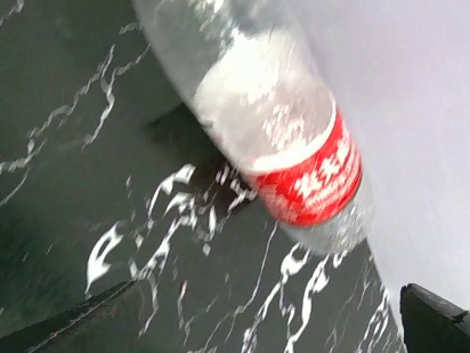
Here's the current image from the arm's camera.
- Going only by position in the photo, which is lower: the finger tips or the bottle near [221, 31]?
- the finger tips
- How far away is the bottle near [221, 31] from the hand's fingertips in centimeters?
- 11.5 centimeters
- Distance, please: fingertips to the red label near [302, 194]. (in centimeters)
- 9.9 centimeters
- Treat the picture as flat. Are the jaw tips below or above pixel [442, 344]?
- above
